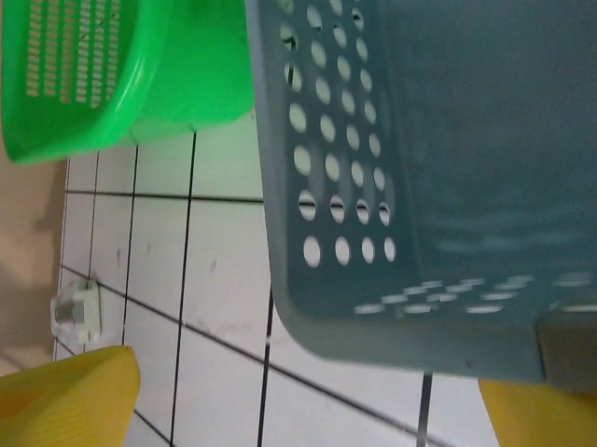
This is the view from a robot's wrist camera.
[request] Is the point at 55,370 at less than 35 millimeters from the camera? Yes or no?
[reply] no
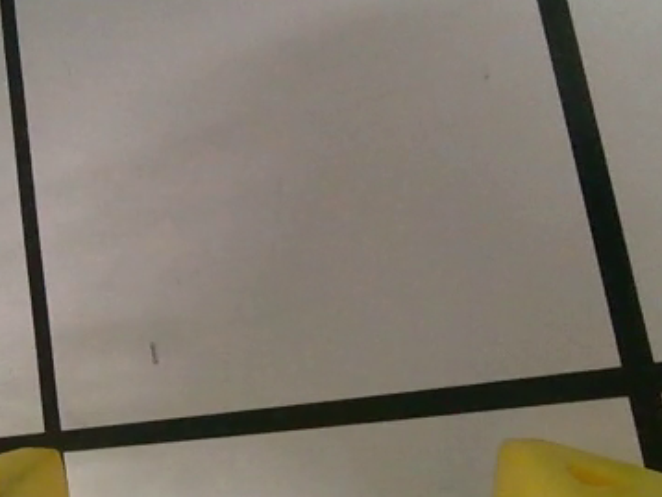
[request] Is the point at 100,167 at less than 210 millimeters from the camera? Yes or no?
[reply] yes
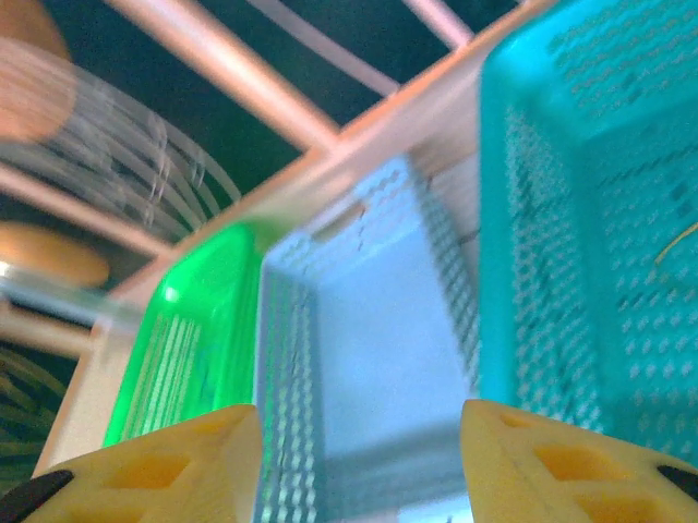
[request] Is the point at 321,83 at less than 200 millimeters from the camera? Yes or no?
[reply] no
